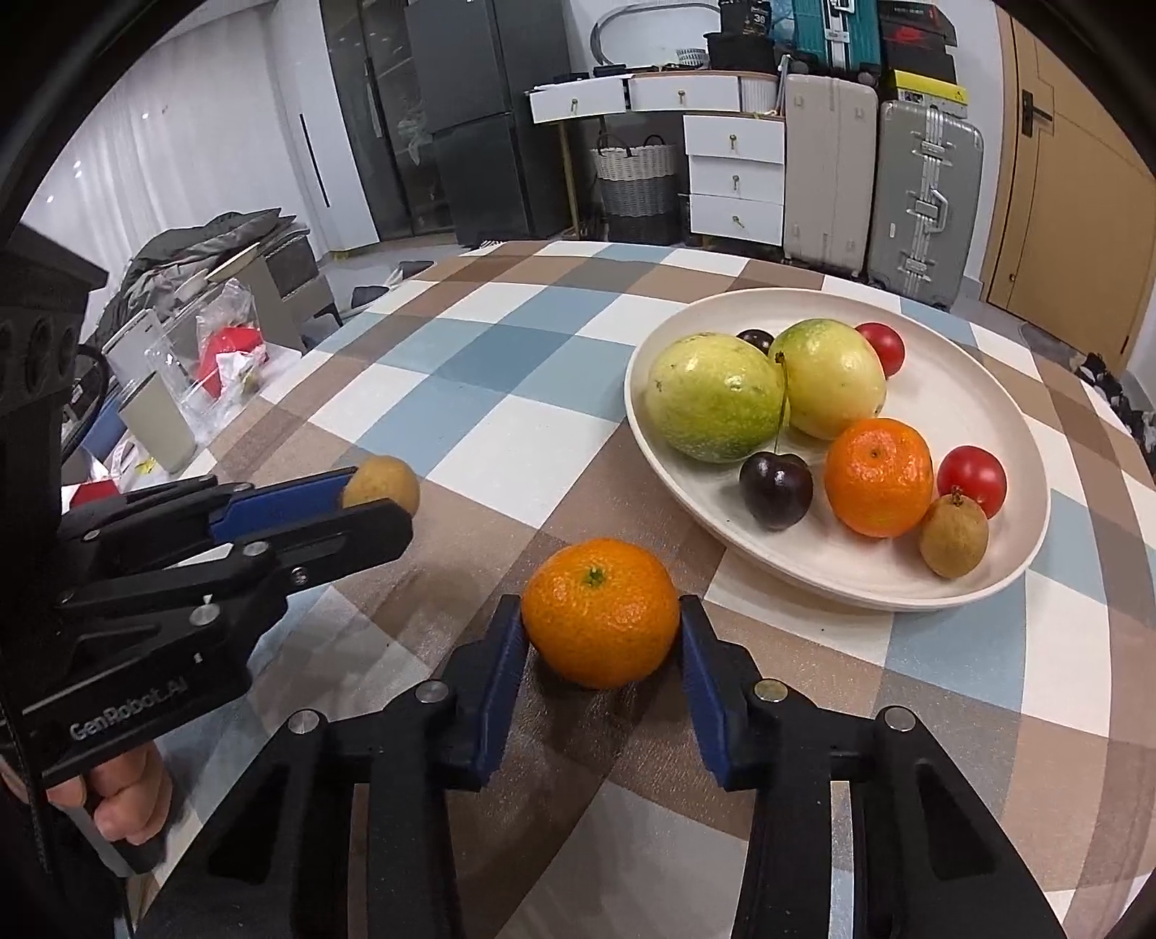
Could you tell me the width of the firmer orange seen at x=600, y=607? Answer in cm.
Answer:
3.9 centimeters
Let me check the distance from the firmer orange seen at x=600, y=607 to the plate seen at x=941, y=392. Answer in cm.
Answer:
21.4 centimeters
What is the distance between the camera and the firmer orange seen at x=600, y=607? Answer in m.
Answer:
0.101 meters
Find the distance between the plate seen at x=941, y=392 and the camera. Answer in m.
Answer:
0.179 meters
